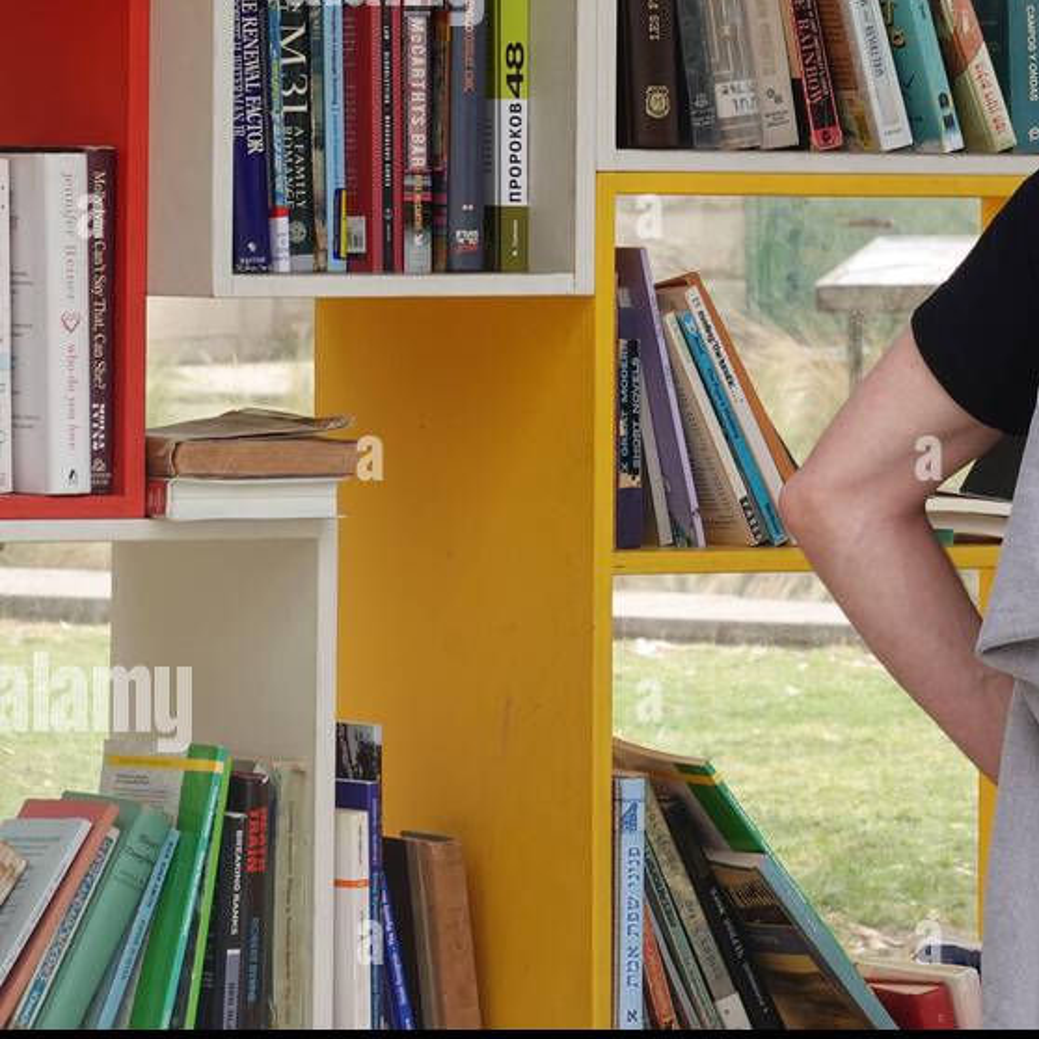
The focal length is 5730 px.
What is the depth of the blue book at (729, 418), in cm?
611.3
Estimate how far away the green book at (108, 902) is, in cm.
550.2
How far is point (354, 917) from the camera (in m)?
5.709
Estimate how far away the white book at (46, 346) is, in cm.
546.1
